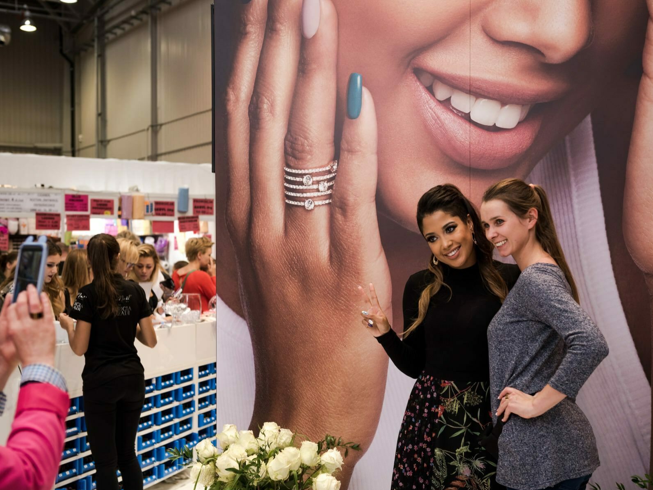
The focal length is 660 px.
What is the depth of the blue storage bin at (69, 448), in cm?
397.1
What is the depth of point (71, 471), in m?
3.947
